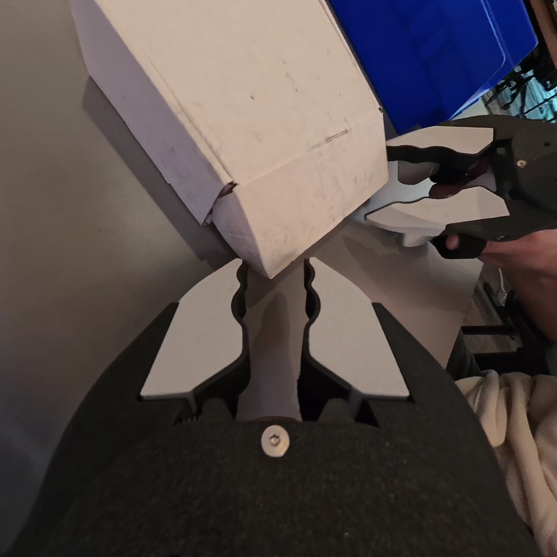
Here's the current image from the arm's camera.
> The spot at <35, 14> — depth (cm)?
12.5 centimetres.
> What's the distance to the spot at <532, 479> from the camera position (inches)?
10.8 inches.
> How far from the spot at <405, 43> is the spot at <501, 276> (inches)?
102.4 inches.
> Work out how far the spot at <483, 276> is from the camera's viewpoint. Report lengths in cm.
190.4 centimetres.
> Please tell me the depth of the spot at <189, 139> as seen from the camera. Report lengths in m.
0.103 metres.
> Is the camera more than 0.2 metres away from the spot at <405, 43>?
Yes.
